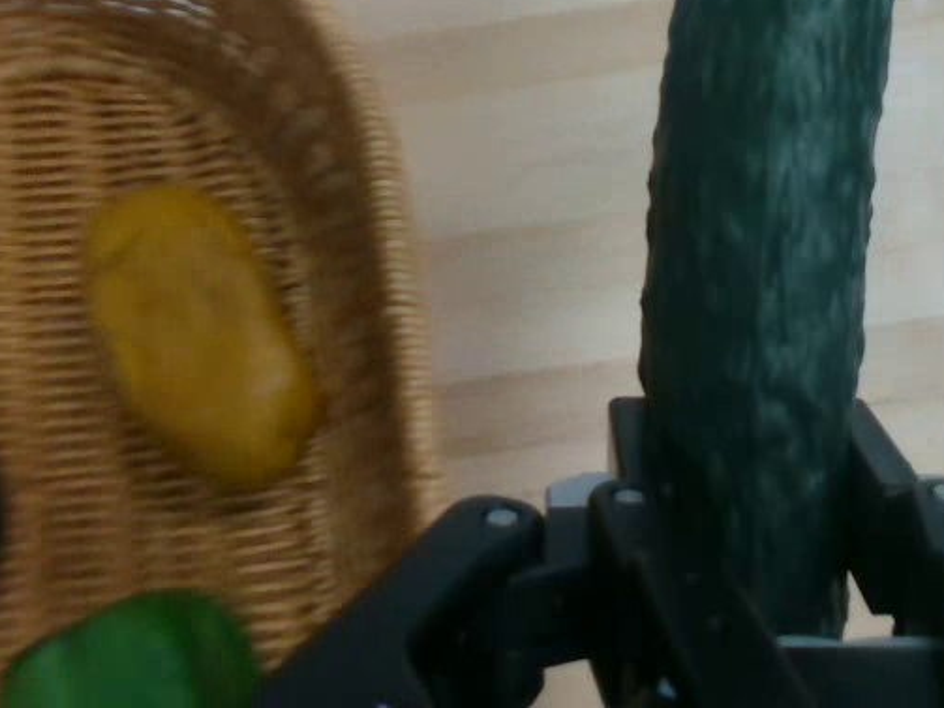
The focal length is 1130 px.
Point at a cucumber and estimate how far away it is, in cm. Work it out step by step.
Pixel: (768, 222)
Opposite edges: (650, 200), (871, 220)
Size in the image = √((871 - 650)² + (220 - 200)²) = 222 px
Physical size ≈ 3.0 cm
Depth = focal length · physical size / size in the image = 1130 · 3.0 / 222 = 15.3 cm
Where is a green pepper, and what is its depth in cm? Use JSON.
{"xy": [130, 658], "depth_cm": 28.7}
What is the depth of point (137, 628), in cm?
29.3
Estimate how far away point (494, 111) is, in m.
0.379
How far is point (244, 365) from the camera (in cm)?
30.8
